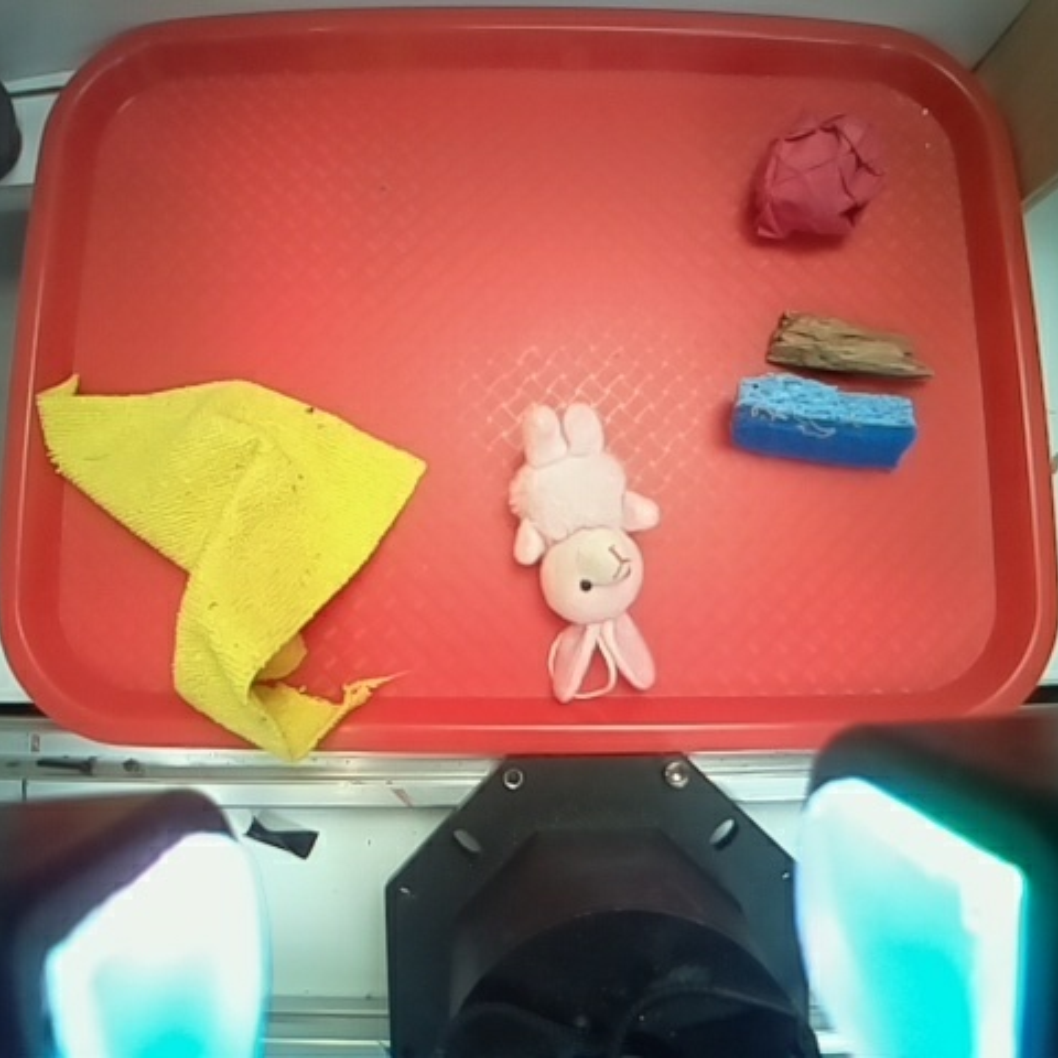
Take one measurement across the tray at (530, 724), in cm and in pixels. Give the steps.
Physical size ~ 40.9 cm
Opposite edges: (12, 382), (1039, 382)
Size in the image = 1039 - 12 = 1027 px
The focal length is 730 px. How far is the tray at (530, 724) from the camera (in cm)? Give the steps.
Distance from the camera = focal length * physical size / size in the image = 730 * 40.9 / 1027 = 29.1 cm
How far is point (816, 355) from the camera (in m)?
0.286
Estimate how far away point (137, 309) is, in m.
0.288
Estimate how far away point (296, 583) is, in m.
0.267
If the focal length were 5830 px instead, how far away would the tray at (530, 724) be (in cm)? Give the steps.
Distance from the camera = focal length * physical size / size in the image = 5830 * 40.9 / 1027 = 232.2 cm
